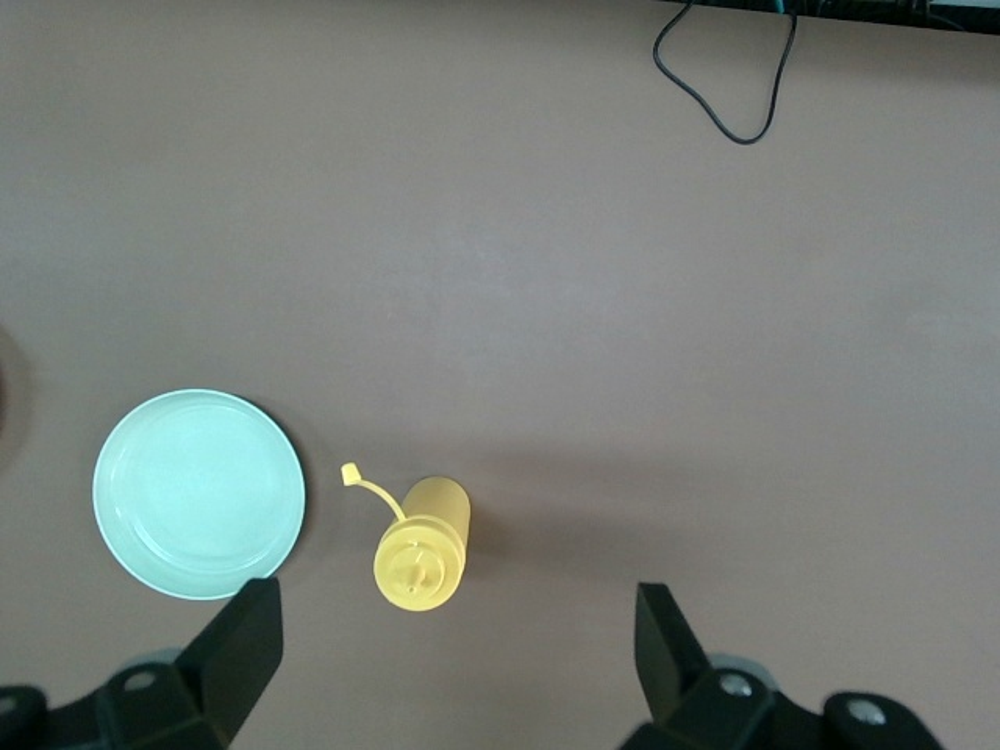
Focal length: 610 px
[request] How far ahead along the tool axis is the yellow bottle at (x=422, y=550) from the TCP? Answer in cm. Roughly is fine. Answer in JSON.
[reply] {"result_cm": 24}
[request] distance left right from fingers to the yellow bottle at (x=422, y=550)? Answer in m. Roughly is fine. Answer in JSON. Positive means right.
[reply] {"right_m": -0.04}
